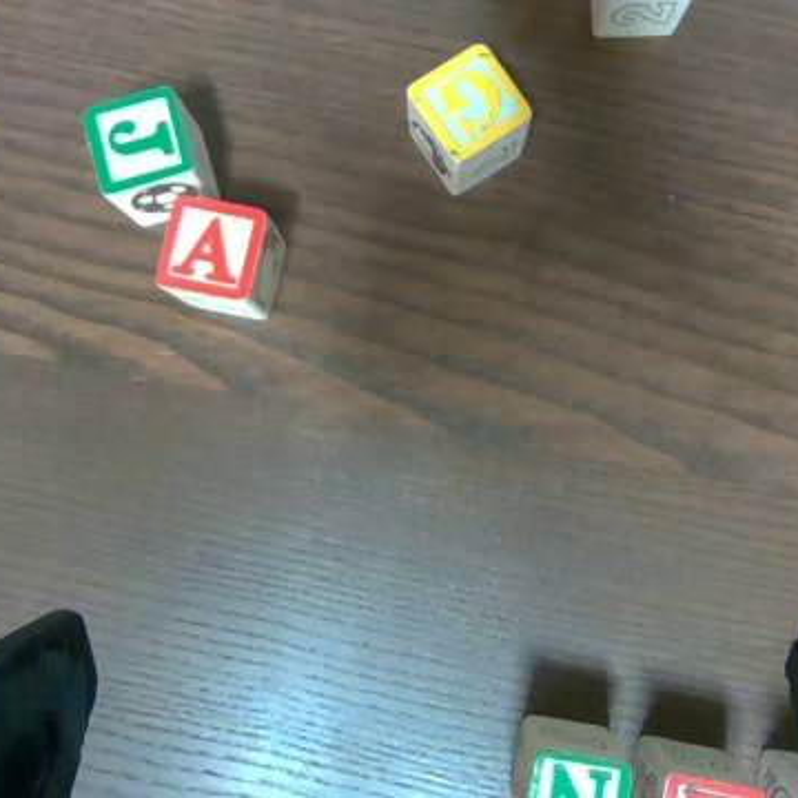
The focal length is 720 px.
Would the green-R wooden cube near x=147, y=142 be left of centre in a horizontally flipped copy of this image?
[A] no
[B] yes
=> [A]
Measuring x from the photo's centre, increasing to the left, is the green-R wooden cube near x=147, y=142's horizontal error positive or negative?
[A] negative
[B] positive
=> [B]
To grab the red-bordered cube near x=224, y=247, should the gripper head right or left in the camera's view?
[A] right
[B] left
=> [B]
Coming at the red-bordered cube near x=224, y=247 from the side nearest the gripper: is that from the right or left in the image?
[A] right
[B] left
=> [A]
